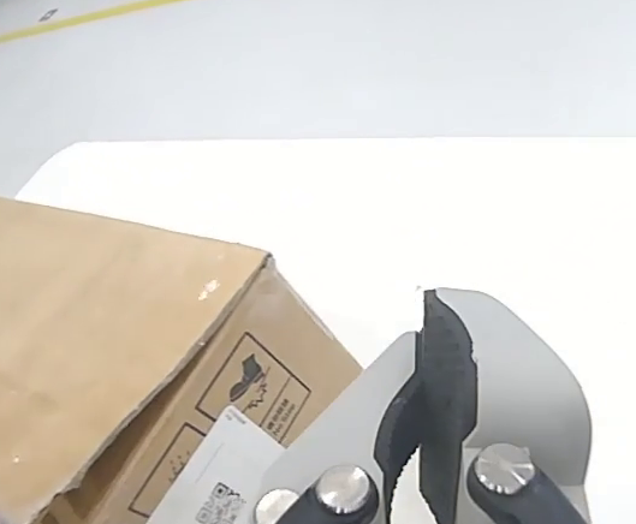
1. Need depth of the spot at pixel (49, 446) from the camera. Use metres.
The camera is 0.204 m from the spot at pixel (49, 446).
2. Is the distance from the camera to the spot at pixel (36, 28) smaller than the distance from the camera to the spot at pixel (153, 18)? Return a boolean.
False
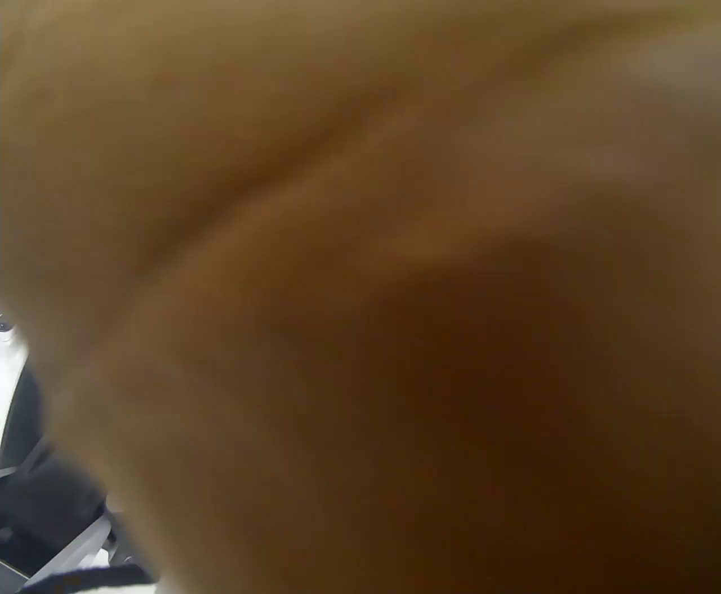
3. Need depth of the spot at pixel (75, 514) from the camera. Use metres.
The camera is 0.420 m from the spot at pixel (75, 514).
